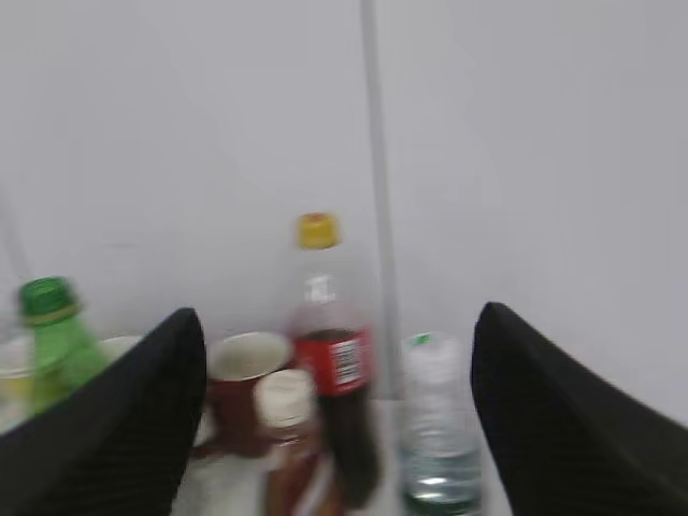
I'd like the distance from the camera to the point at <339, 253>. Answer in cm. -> Roughly 48.9 centimetres from the viewpoint.
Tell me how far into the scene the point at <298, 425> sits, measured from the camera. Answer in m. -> 0.305 metres, roughly.
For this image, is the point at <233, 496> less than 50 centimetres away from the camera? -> yes
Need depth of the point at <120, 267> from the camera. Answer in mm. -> Somewhere near 538 millimetres.
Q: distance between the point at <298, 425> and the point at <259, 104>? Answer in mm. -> The distance is about 271 millimetres.
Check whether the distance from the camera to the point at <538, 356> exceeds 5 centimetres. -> yes
